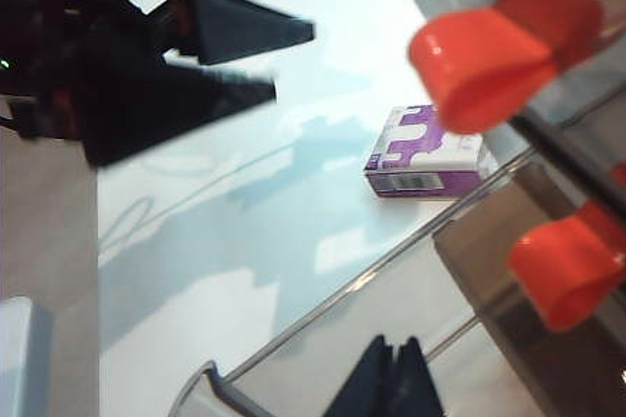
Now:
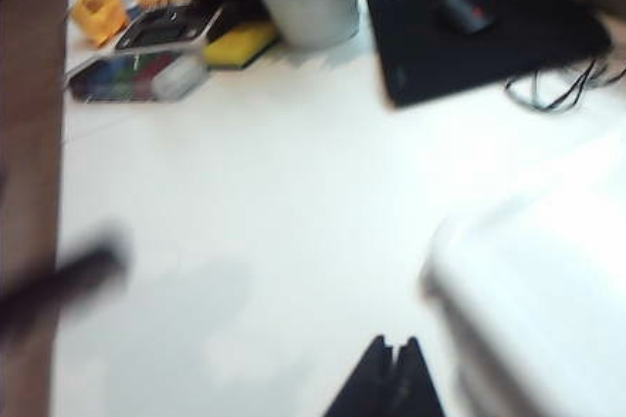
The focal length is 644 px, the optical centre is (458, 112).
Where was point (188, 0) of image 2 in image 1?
out of view
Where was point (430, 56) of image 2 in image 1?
out of view
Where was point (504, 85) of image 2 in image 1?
out of view
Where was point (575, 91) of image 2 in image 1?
out of view
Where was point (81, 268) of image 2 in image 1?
moved
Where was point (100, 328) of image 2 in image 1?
[138, 158]
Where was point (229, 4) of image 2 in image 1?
out of view
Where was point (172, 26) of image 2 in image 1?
out of view
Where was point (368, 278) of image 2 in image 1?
[402, 72]
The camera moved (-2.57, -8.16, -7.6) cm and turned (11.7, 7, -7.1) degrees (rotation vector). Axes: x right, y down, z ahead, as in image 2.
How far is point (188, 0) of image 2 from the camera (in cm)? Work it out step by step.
Same point in image 1: out of view, so can't triangulate
Estimated depth ~ 112.8 cm
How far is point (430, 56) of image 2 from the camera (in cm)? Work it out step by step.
Same point in image 1: out of view, so can't triangulate
Estimated depth ~ 83.1 cm
